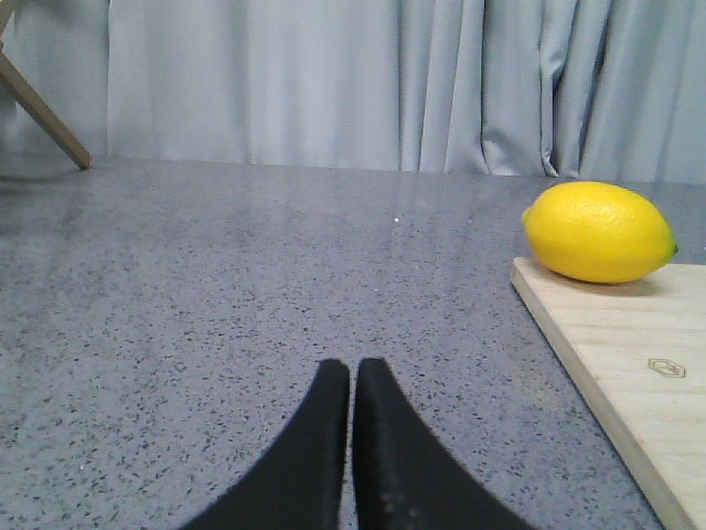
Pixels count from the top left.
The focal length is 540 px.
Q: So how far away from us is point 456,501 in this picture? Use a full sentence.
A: Point 456,501 is at a depth of 6.4 centimeters.
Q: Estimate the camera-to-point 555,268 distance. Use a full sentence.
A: The z-distance from the camera to point 555,268 is 35.2 centimeters.
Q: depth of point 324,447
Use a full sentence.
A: Along the camera's viewing axis, point 324,447 is 7.6 centimeters out.
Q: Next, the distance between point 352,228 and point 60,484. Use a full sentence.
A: Measured point to point, point 352,228 and point 60,484 are 32.4 centimeters apart.
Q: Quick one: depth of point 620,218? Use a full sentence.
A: Point 620,218 sits 32.5 centimeters from the camera.
